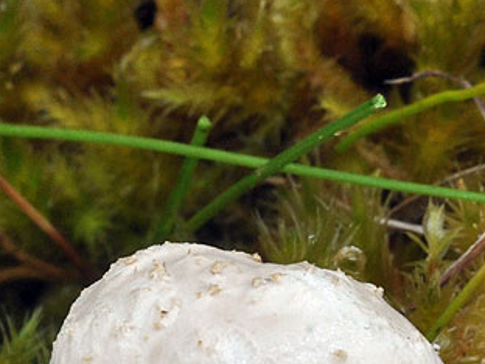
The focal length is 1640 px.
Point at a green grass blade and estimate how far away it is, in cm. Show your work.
Position in the image: (285, 161)
Opposite edges: (185, 226), (383, 95)
Apparent size = sqrt((383 - 185)^2 + (226 - 95)^2) = 237 px
True size: about 1.4 cm
Depth = focal length * true size / apparent size = 1640 * 1.4 / 237 = 9.7 cm
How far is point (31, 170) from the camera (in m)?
0.110
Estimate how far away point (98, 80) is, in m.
0.116
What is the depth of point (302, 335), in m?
0.081
